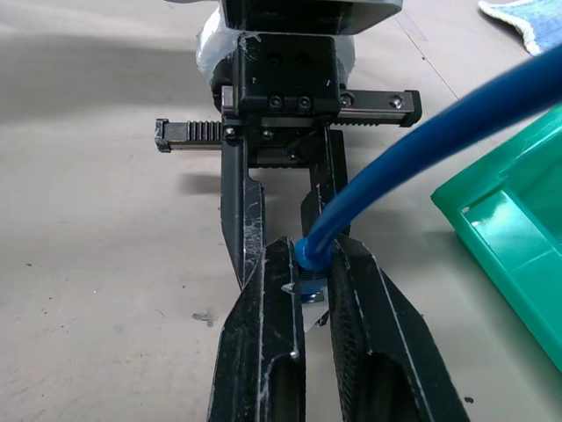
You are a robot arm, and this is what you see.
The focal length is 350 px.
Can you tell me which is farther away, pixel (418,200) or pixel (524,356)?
Pixel (418,200).
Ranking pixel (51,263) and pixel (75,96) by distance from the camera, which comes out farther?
Pixel (75,96).
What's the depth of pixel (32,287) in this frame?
Approx. 4.9 inches.
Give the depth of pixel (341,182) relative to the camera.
Approx. 5.1 inches.
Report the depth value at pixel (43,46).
Approx. 7.9 inches.
